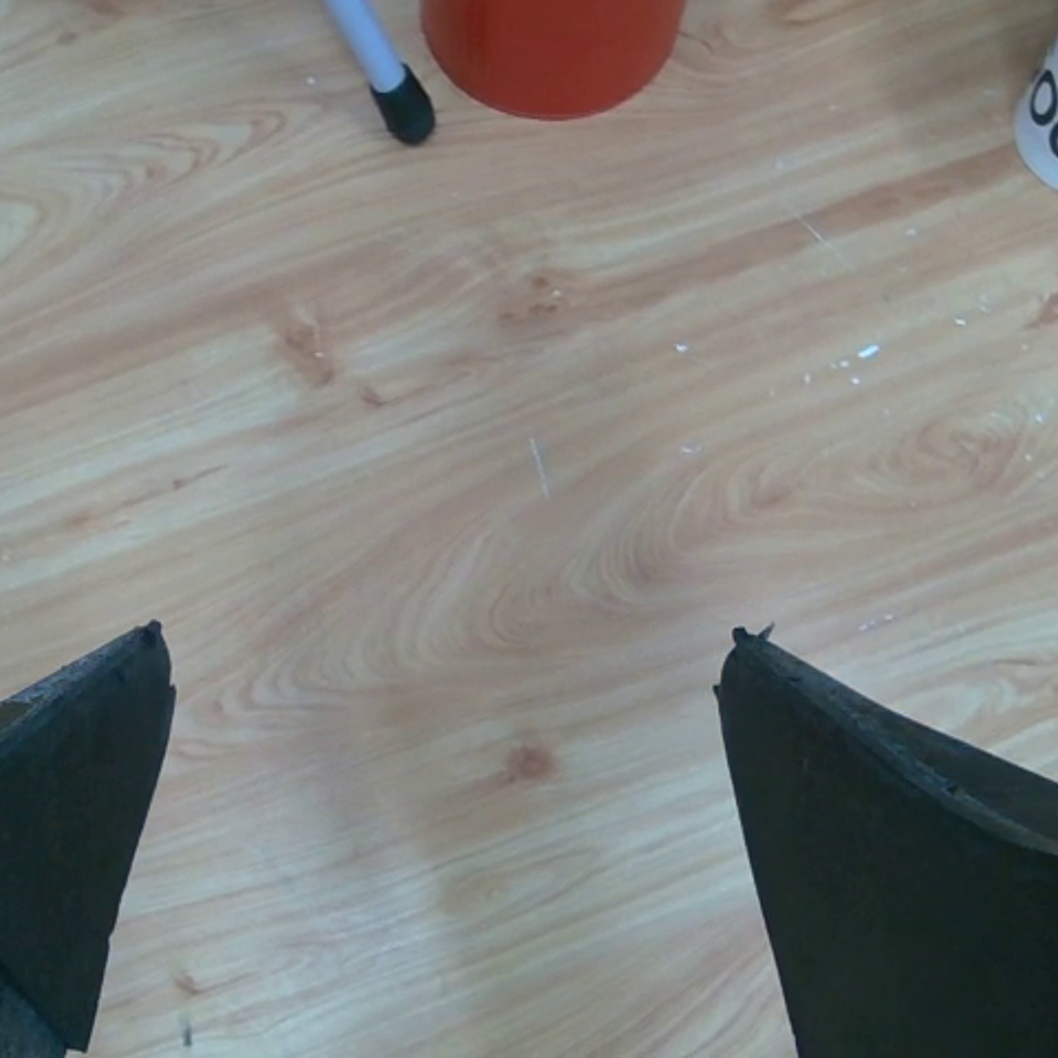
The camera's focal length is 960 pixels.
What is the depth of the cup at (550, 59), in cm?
37.8
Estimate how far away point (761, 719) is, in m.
0.13
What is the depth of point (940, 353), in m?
0.36
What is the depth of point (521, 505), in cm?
34.2
